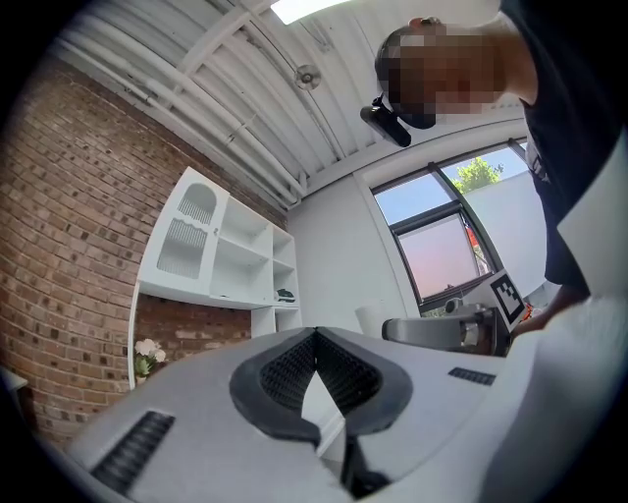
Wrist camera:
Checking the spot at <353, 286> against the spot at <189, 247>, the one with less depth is the spot at <189, 247>.
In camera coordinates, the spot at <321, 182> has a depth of 190cm.
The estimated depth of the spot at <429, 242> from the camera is 138cm.
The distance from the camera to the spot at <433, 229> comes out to 139cm.
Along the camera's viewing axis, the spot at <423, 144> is 144cm out.
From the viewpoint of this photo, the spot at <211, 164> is 118cm away.
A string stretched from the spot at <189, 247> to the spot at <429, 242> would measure 199cm.
